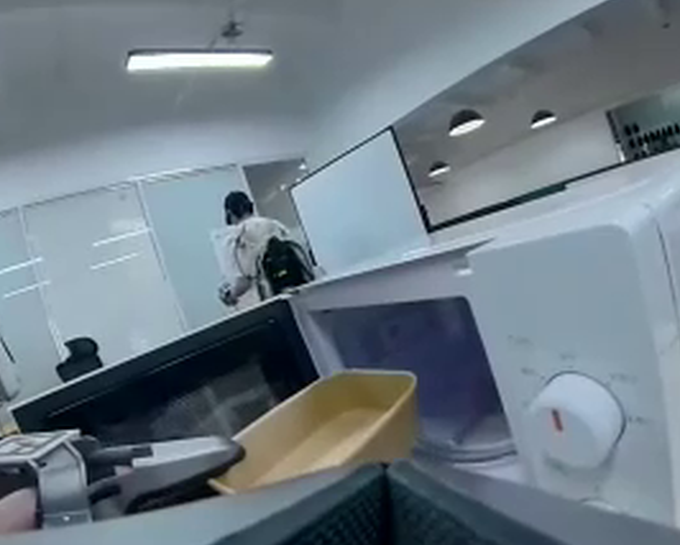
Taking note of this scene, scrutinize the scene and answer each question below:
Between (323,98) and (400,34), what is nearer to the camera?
(400,34)

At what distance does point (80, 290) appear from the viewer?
10.480ft

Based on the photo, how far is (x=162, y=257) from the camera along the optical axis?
3.639 m

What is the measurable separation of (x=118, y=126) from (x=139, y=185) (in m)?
0.674

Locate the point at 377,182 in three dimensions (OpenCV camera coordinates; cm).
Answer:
(25.2, -62.8, 265.3)

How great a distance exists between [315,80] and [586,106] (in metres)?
3.054

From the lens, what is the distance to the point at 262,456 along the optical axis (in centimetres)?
29.2

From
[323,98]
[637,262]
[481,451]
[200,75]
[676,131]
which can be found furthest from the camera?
[323,98]

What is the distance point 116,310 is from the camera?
3.325m

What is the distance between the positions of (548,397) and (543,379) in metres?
0.018

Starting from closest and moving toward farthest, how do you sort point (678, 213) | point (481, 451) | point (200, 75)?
point (678, 213) → point (481, 451) → point (200, 75)

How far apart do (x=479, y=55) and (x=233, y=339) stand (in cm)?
336.3

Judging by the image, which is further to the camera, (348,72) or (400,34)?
(348,72)

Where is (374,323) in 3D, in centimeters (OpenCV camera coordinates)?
(4.8, 7.2, 53.7)

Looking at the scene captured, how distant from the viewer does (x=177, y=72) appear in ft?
11.863

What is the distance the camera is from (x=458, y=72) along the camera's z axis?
3.085 m

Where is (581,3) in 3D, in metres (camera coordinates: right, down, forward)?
(1.703, -1.981, 2.126)

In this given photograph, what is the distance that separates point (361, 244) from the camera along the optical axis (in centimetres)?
290.3

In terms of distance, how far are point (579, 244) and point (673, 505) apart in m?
0.122

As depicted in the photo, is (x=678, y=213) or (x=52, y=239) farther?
(x=52, y=239)

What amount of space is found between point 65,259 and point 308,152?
3.006 meters

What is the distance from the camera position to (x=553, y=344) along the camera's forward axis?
14.8cm

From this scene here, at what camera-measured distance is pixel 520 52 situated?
2.725 m
